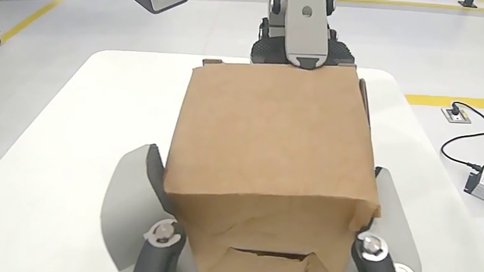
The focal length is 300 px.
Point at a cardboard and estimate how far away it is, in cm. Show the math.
Pixel: (272, 190)
Opposite edges: (165, 175), (374, 178)
Size in pixels = √((374 - 165)² + (178 - 175)²) = 209 px
True size ≈ 7.1 cm
Depth = focal length · true size / size in pixels = 300 · 7.1 / 209 = 10.2 cm
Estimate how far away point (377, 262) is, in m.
0.08
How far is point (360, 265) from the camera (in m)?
0.08
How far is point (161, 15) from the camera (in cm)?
230.0
